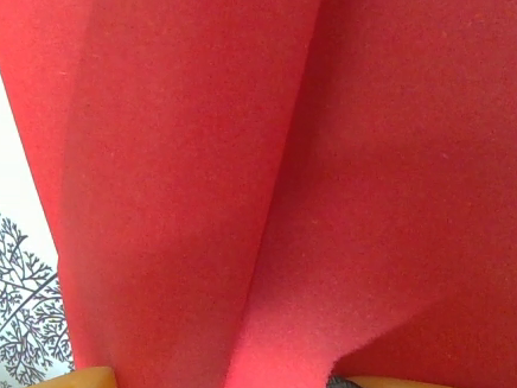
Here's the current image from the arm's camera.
the red paper at (399, 250) left-right relation to gripper: right
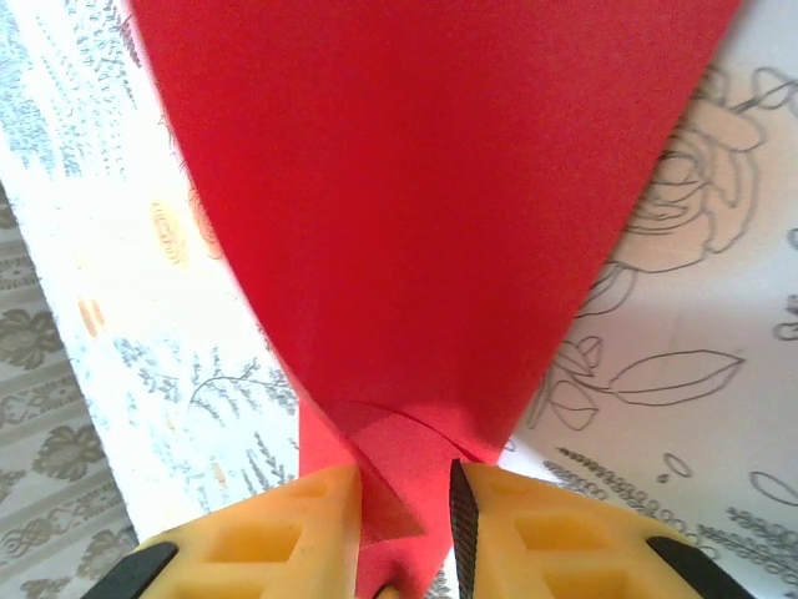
the sheet at (663, 411) left-right relation to gripper: right
